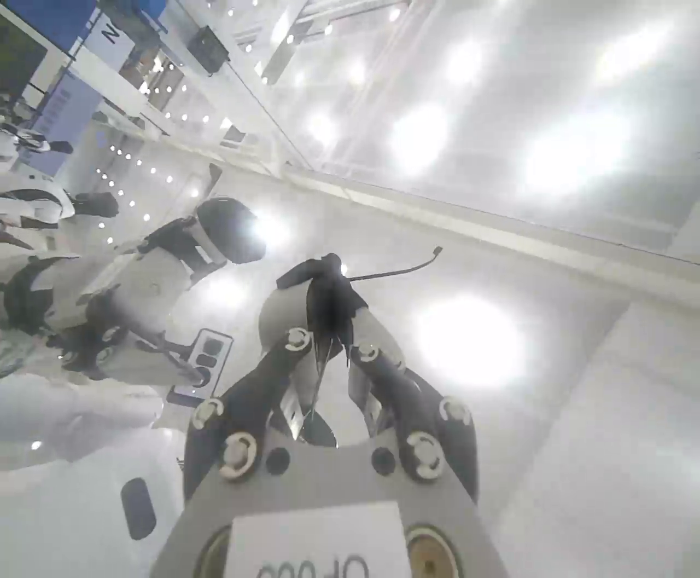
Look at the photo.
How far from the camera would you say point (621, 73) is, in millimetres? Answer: Roughly 2079mm.
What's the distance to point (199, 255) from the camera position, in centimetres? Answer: Roughly 20.0cm.
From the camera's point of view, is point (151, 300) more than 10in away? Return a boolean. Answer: False
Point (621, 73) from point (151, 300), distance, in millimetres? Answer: Roughly 3680mm.
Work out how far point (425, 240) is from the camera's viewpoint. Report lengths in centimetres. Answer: Roughly 238.5cm.
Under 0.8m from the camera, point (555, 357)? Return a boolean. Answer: False
